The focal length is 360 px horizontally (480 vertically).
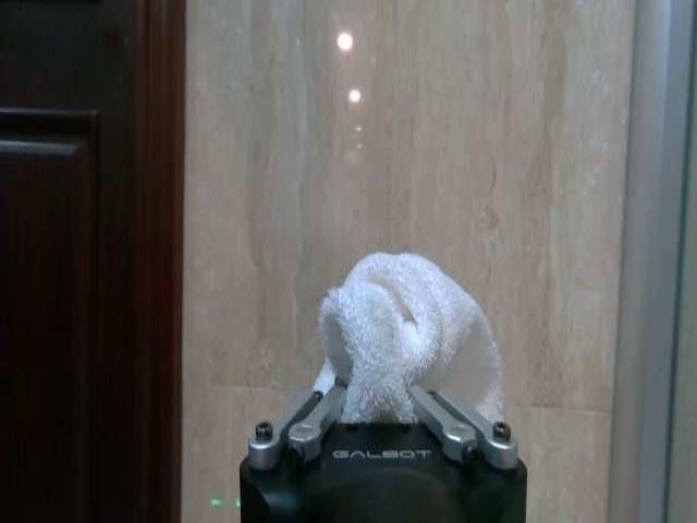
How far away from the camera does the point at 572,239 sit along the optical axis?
42.1cm

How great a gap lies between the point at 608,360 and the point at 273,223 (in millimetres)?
427

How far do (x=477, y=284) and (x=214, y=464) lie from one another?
37.3cm

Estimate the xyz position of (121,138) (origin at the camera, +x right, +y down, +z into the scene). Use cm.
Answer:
(-31.7, -13.4, 47.7)

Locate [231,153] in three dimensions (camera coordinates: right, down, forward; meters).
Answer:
(-0.152, -0.109, 0.440)

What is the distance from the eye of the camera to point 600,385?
42.0cm

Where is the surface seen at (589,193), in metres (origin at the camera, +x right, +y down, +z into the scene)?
(0.287, -0.068, 0.419)

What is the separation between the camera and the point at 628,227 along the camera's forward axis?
1.339 ft

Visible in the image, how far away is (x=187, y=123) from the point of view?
1.450 feet

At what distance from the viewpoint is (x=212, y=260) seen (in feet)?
1.455

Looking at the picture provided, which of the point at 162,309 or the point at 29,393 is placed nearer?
the point at 162,309

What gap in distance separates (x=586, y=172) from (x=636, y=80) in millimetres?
95

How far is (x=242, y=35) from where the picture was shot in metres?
0.437

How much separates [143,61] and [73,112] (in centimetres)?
16.1

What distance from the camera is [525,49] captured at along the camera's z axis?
1.380ft

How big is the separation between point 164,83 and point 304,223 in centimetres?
20.8

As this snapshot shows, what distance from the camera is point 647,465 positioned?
39.1 cm

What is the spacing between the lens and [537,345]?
1.391 ft

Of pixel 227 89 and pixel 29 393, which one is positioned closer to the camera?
pixel 227 89

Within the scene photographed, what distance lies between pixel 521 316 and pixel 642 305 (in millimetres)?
129

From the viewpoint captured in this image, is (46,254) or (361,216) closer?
(361,216)
